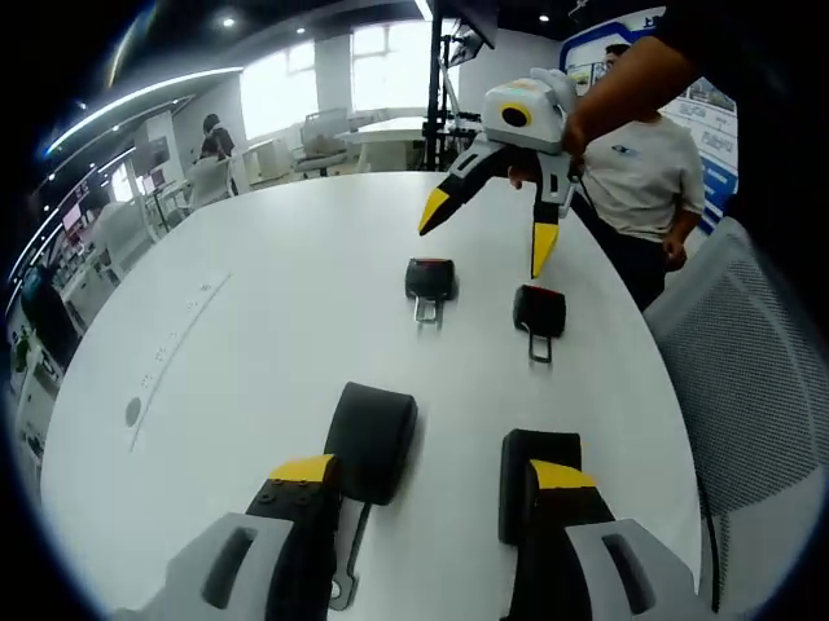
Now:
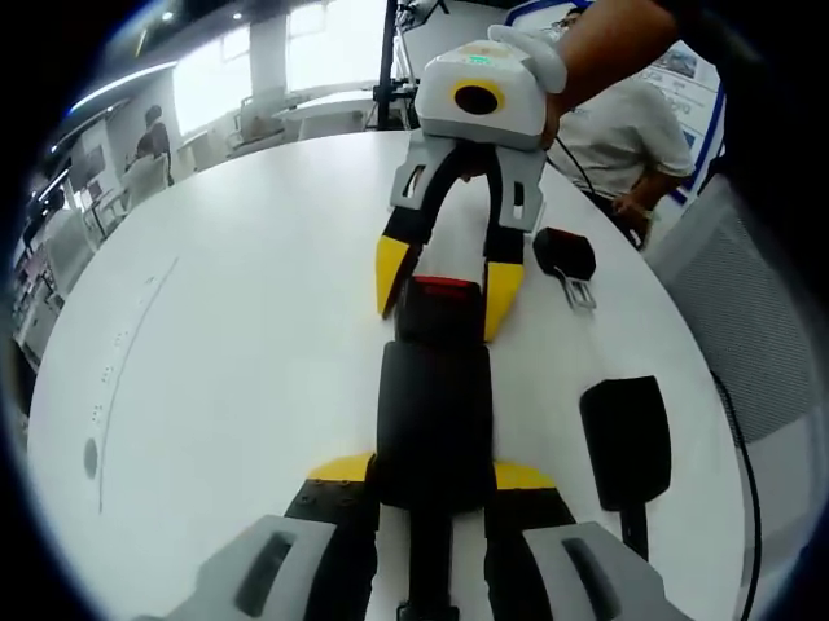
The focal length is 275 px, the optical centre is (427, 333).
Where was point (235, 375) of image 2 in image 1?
[258, 375]
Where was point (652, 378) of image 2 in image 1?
[575, 435]
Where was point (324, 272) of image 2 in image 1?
[336, 309]
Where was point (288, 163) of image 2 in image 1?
[333, 199]
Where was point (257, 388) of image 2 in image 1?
[271, 386]
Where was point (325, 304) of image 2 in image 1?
[330, 335]
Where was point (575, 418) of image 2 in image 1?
[496, 460]
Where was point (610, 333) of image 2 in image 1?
[566, 387]
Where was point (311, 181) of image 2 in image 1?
[347, 223]
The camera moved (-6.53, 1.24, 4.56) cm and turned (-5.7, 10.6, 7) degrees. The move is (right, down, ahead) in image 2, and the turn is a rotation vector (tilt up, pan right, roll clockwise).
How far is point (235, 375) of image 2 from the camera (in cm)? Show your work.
Match in image 1: (258, 375)
Lens distortion: too large to triangulate
Depth by eye ≈ 14.4 cm
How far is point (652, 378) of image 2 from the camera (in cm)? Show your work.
Match in image 1: (575, 435)
Lens distortion: too large to triangulate
Depth by eye ≈ 12.6 cm
